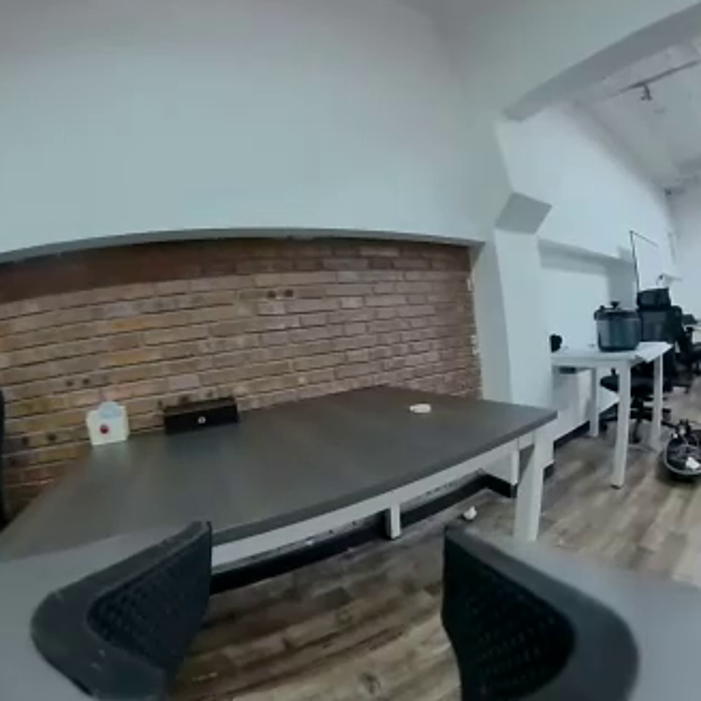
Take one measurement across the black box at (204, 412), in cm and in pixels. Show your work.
Actual size ≈ 24.9 cm
Edge pixels: (163, 420), (236, 407)
Apparent size = √((236 - 163)² + (420 - 407)²) = 74 px
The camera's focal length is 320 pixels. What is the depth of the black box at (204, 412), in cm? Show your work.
Distance from the camera = focal length × actual size / apparent size = 320 × 24.9 / 74 = 107.7 cm
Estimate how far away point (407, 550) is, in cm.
133.5
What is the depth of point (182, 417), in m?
1.00
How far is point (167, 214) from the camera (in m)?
0.99
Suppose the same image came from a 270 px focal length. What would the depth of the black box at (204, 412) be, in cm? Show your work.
Distance from the camera = focal length × actual size / apparent size = 270 × 24.9 / 74 = 90.9 cm
